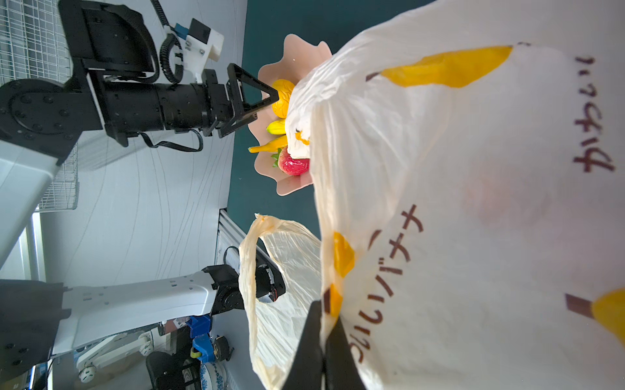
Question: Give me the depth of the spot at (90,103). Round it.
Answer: approximately 23 centimetres

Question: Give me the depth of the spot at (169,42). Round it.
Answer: approximately 28 centimetres

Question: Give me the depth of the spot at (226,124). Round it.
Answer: approximately 32 centimetres

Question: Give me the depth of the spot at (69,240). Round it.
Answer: approximately 55 centimetres

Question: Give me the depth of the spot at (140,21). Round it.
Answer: approximately 24 centimetres

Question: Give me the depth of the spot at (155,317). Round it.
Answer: approximately 35 centimetres

